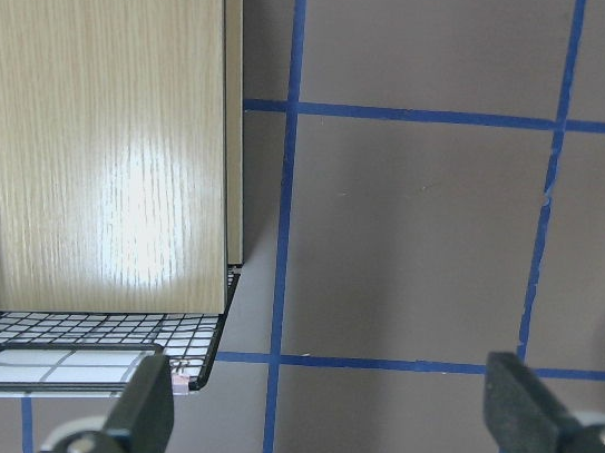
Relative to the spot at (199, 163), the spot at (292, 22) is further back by 6.1 cm.
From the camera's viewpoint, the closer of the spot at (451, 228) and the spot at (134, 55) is the spot at (134, 55).
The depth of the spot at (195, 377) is 30.6 cm.
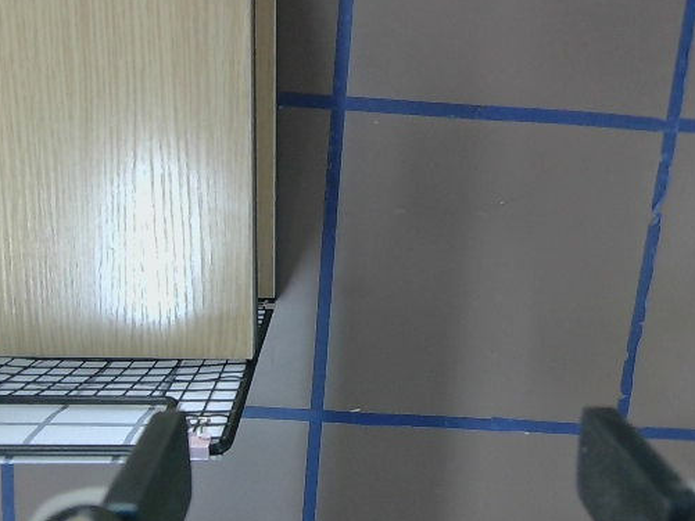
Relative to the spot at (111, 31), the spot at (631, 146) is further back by 10.7 cm.
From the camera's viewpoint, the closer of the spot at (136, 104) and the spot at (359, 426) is the spot at (136, 104).
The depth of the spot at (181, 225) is 39.4 cm.
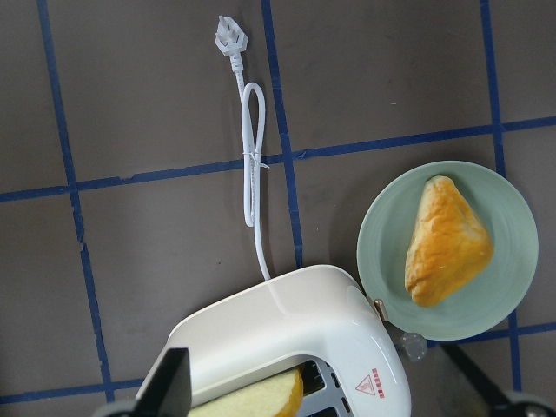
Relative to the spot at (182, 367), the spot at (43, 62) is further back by 30.7 cm.
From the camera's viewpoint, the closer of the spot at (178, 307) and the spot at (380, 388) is the spot at (380, 388).
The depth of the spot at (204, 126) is 44.8 cm.
